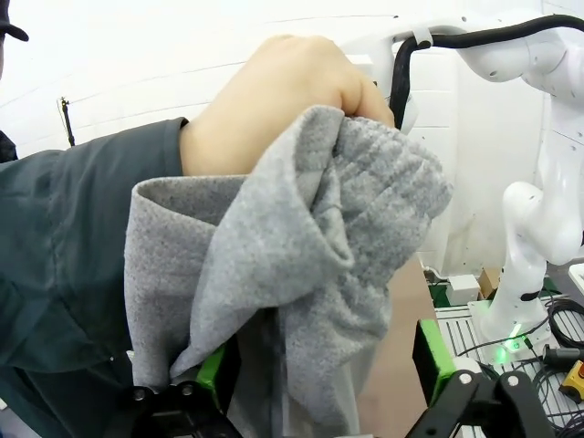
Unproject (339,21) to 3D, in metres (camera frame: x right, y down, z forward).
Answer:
(0.245, -1.000, 1.411)

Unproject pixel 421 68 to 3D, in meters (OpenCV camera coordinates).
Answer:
(0.639, -0.755, 1.404)

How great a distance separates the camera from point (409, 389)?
500mm

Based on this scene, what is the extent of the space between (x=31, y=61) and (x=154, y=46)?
1044 mm

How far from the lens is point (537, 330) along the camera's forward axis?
0.625 m

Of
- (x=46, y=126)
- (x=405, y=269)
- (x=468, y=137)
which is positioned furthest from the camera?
(x=46, y=126)

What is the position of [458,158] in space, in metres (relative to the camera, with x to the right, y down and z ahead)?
(0.891, -0.345, 1.571)

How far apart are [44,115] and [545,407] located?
9.376 feet

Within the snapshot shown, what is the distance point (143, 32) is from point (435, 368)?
1.995m

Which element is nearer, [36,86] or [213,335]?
[213,335]

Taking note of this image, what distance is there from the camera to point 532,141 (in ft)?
4.744

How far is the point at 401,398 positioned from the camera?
48.7 centimetres

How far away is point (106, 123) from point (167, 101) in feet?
1.529

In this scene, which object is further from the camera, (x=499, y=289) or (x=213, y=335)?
(x=499, y=289)

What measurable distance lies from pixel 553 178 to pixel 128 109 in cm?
200.3

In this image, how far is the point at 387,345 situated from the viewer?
0.598 metres

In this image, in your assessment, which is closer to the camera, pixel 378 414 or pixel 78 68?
pixel 378 414

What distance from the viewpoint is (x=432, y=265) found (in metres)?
1.859

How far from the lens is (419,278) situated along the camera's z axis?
768mm

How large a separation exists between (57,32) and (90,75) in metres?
0.443

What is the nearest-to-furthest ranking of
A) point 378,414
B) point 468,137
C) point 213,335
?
point 213,335 → point 378,414 → point 468,137

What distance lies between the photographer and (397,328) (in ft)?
2.084

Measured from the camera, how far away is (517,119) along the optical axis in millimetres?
1407
